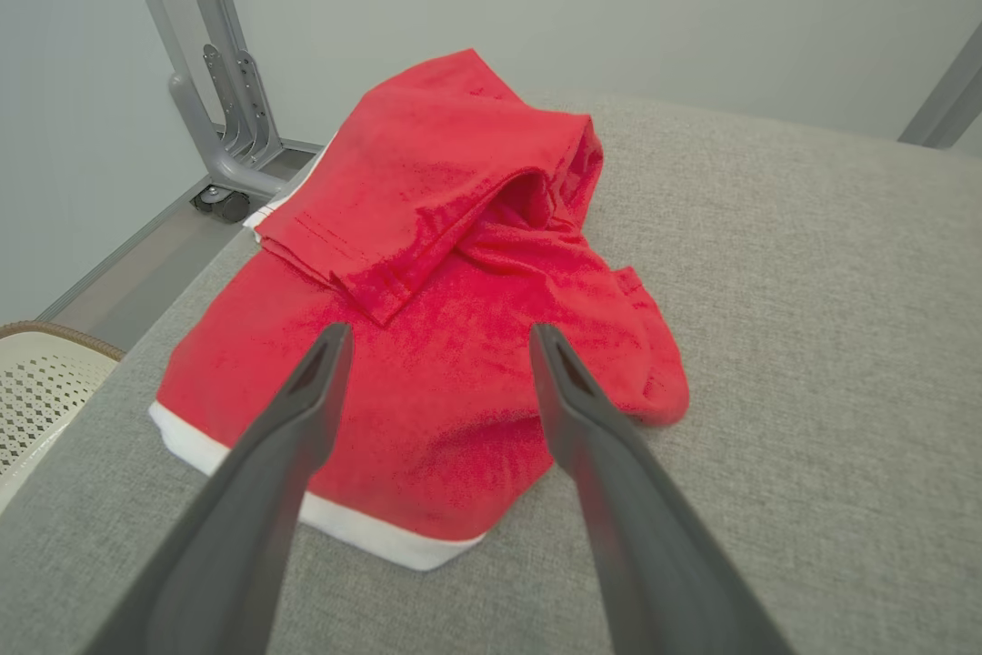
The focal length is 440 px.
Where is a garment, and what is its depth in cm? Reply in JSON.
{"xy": [425, 246], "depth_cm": 16.8}
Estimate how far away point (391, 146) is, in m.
0.196
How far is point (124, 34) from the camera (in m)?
0.571
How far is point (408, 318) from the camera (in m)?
0.172
